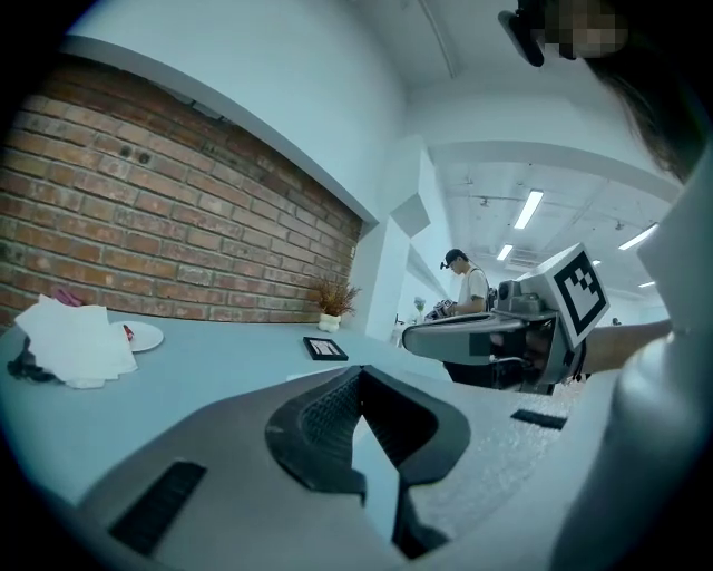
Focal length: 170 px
Is the separation between the spot at column 477, row 200 and the camera under 6 meters?
[A] Yes
[B] No
[A] Yes
What margin of depth does the spot at column 474, row 215 have over the spot at column 292, row 332?
[A] 2.53 meters
[B] 4.85 meters
[A] 2.53 meters
Tell me which of the spot at column 489, row 191 and the spot at column 380, row 167 sits nearer to the lens.
[A] the spot at column 489, row 191
[B] the spot at column 380, row 167
[B] the spot at column 380, row 167
I'm wondering how far the spot at column 380, row 167 is from the spot at column 477, row 200.
[A] 0.85 meters
[B] 1.57 meters
[C] 2.89 meters
[D] 5.31 meters
[C] 2.89 meters
What's the distance from my viewpoint to the spot at column 422, row 289?
[A] 2.84 meters
[B] 5.79 meters
[A] 2.84 meters
